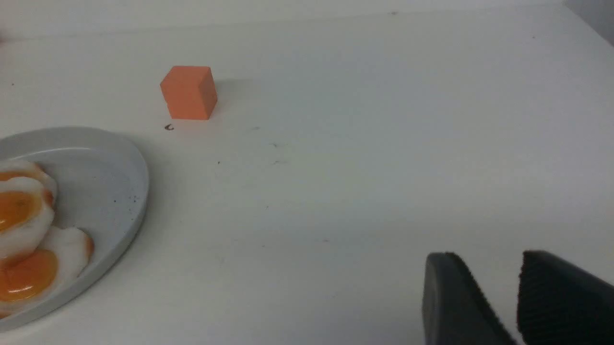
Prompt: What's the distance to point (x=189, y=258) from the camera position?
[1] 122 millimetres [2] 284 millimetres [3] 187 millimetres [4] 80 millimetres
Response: 2

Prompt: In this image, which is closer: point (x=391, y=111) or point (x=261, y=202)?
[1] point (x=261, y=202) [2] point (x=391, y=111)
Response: 1

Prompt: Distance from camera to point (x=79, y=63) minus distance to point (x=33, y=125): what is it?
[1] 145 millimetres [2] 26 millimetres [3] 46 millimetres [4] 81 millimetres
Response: 4

